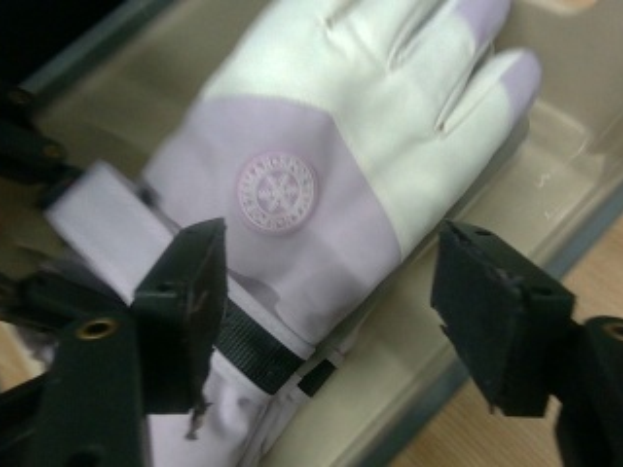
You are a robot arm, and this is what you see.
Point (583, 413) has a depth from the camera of 6.4 centimetres.
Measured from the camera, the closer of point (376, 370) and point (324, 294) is point (324, 294).
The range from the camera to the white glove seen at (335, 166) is 15.0 centimetres.
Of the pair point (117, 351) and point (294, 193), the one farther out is point (294, 193).
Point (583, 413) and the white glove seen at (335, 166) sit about 10.5 centimetres from each other.
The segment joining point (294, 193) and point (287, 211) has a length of 0.7 centimetres.
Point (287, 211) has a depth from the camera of 14.8 centimetres.
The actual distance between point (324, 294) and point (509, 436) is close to 9.7 centimetres.
